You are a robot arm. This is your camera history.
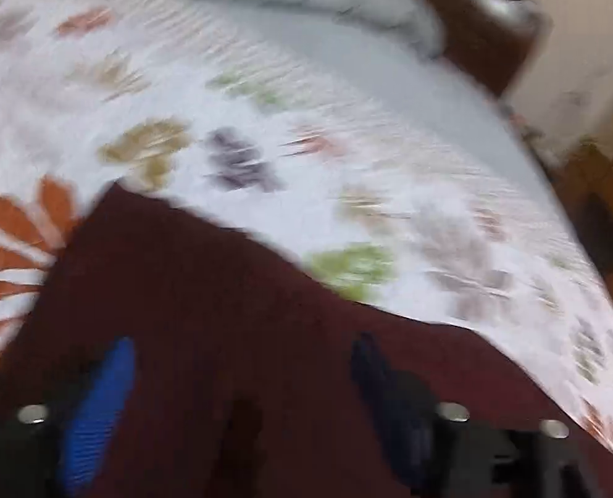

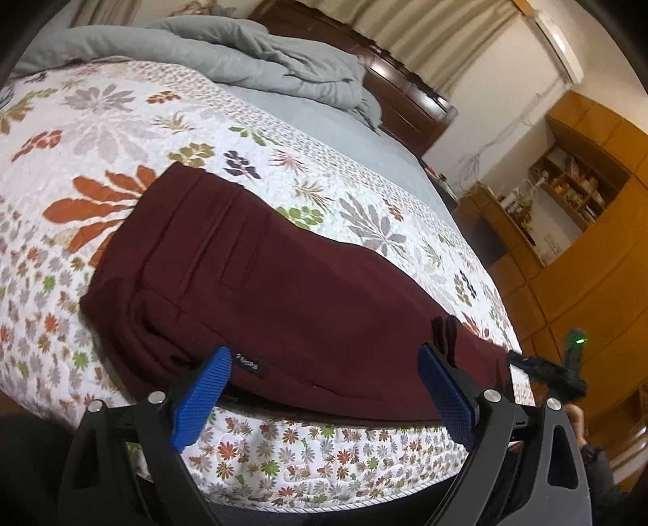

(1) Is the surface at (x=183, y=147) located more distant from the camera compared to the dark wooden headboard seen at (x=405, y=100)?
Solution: nope
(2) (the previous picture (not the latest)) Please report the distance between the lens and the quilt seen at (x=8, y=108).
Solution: around 0.19 meters
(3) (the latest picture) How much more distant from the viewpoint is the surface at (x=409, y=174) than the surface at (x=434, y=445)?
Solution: around 0.82 meters
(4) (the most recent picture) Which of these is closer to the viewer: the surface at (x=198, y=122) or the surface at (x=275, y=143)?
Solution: the surface at (x=198, y=122)
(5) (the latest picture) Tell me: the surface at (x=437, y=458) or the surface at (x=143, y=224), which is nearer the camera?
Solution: the surface at (x=143, y=224)
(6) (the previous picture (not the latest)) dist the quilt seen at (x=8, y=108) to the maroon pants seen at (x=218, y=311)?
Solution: around 0.21 meters
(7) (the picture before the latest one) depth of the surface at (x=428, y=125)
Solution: around 0.71 meters
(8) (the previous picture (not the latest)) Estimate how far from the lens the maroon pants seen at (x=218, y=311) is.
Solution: around 0.17 meters
